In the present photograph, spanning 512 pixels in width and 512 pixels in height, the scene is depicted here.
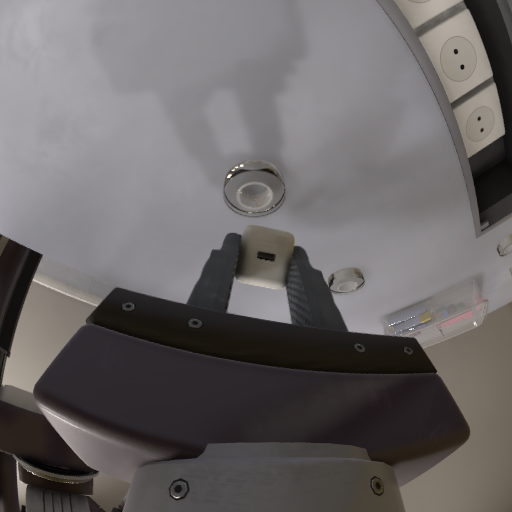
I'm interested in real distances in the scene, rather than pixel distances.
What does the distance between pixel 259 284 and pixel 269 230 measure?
0.036m

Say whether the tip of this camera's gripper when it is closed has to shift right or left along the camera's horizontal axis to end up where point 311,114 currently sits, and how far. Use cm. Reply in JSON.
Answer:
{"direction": "right", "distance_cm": 3.4}

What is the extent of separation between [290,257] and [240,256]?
33 millimetres

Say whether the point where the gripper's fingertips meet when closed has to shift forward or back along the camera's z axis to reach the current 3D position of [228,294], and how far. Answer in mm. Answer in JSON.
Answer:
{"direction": "back", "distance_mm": 78}

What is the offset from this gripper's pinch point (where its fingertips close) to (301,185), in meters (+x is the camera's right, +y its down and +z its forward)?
(0.034, -0.060, 0.023)

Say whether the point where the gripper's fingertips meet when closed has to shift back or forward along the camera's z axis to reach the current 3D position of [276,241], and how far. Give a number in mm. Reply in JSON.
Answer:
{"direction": "back", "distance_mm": 23}

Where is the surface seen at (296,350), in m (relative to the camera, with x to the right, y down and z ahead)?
(0.011, 0.026, 0.065)

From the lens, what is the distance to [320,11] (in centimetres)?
9.3

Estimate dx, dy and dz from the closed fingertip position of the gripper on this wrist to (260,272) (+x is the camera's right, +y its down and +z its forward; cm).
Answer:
(-0.3, 1.2, -2.5)

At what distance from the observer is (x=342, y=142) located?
172 millimetres

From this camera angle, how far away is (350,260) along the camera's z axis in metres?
0.307

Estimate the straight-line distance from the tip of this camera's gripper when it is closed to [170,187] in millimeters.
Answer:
102

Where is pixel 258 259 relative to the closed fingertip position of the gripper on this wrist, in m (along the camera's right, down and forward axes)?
(-0.004, 0.003, -0.024)

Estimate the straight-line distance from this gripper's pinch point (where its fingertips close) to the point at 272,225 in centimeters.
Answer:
7.3

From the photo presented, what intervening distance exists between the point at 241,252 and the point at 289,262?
3.2cm

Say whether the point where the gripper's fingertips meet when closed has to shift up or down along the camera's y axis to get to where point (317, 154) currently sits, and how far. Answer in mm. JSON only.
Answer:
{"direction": "up", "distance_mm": 79}

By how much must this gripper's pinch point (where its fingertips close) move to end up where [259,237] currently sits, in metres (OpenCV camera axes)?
(-0.003, -0.011, -0.023)

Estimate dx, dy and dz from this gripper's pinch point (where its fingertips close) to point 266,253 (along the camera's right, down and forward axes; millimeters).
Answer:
(2, 0, -17)

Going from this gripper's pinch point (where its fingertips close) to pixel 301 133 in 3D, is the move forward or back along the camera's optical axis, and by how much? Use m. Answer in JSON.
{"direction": "back", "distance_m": 0.019}

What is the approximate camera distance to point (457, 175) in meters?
0.186
